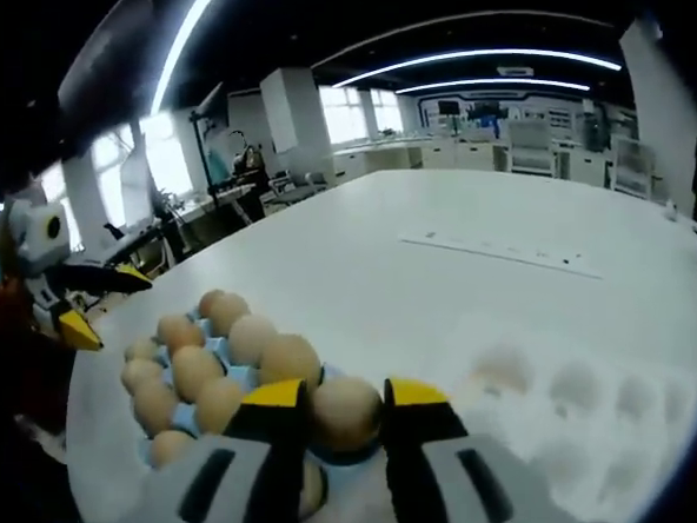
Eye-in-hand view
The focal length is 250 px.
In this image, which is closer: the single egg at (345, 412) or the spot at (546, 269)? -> single egg at (345, 412)
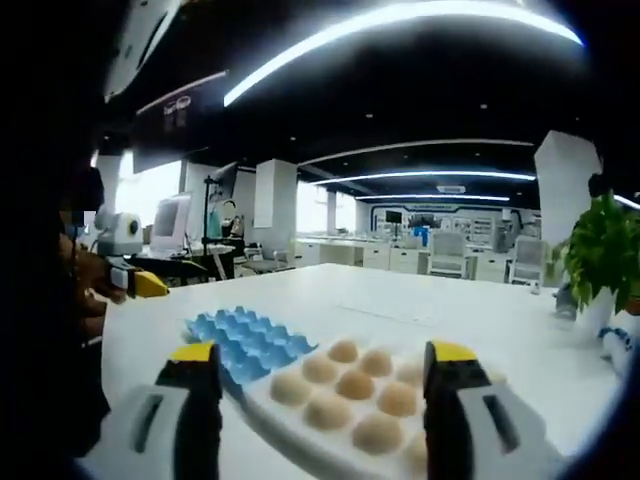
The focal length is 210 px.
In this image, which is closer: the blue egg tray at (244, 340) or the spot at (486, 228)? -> blue egg tray at (244, 340)
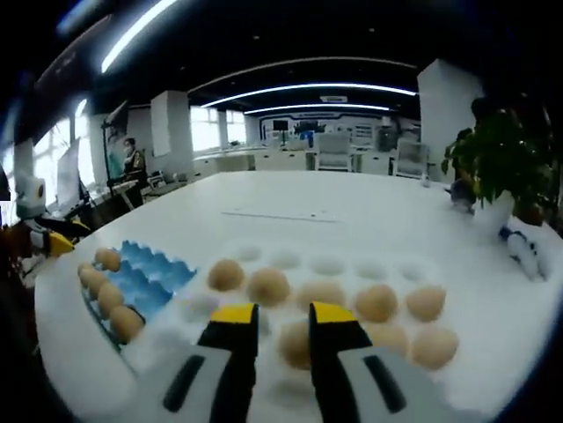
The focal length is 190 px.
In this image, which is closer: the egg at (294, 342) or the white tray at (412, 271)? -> egg
